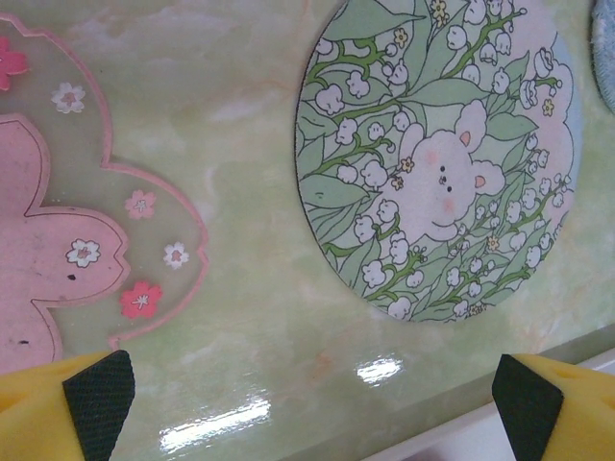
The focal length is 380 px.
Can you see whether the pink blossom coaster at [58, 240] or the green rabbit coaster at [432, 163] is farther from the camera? the green rabbit coaster
